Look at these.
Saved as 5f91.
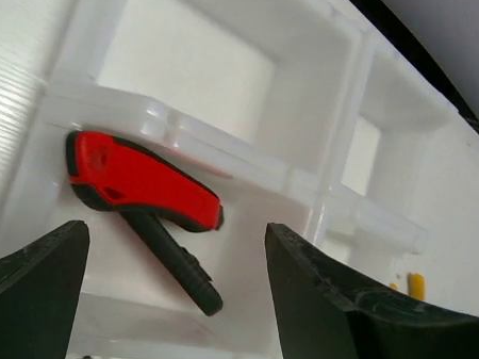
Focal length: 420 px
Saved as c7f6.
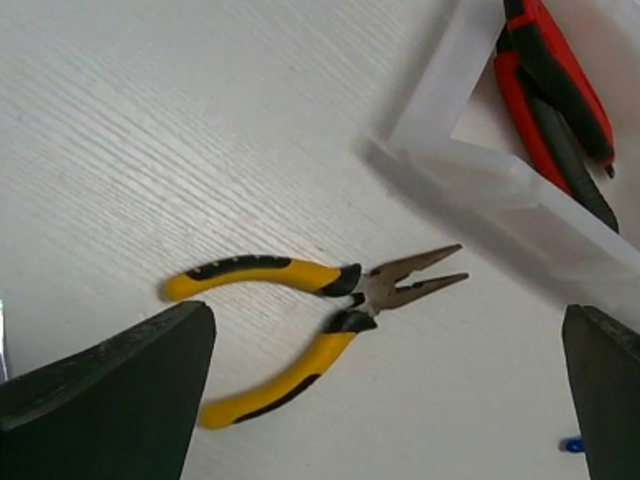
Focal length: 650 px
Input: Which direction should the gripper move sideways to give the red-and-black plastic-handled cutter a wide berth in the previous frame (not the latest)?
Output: right
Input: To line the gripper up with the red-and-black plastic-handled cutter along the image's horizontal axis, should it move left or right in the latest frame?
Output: right
